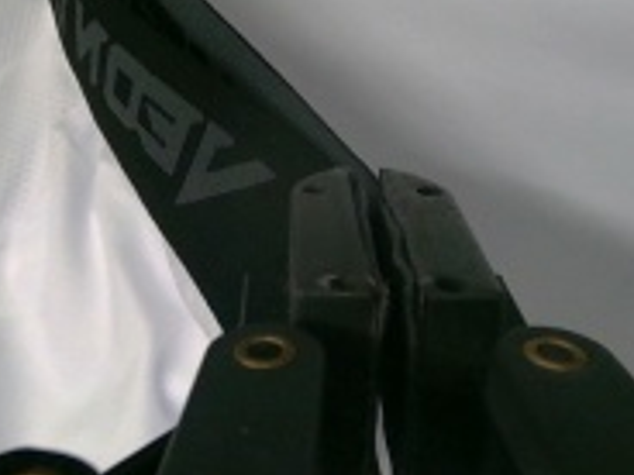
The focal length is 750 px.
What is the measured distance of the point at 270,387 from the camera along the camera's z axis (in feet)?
0.220

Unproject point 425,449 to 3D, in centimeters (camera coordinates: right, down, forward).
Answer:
(1.1, 2.1, 7.8)

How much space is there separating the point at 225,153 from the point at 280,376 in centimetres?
8.2

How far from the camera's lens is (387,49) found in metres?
0.186

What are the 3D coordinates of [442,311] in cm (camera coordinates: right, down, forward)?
(1.2, 0.7, 7.5)

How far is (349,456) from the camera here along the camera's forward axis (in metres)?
0.081

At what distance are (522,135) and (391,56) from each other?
41mm

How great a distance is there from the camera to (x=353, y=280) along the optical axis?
78 millimetres

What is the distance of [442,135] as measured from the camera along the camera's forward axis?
0.171 m

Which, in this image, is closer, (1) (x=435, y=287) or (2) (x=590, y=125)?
(1) (x=435, y=287)

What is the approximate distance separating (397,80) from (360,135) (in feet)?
0.055

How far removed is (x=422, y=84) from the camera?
0.178m

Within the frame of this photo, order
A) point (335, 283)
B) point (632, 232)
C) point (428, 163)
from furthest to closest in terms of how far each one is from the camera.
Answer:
point (428, 163) → point (632, 232) → point (335, 283)

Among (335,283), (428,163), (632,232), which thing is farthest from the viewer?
(428,163)

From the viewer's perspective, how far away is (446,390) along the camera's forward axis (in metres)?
0.077

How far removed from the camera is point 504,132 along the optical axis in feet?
0.543

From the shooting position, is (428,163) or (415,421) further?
(428,163)

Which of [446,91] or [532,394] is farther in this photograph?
[446,91]

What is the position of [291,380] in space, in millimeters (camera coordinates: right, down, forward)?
(-2, 13, 68)

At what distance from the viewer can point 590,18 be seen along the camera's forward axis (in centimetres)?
16.7

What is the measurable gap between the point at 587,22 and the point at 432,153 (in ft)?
0.150

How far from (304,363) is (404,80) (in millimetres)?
123
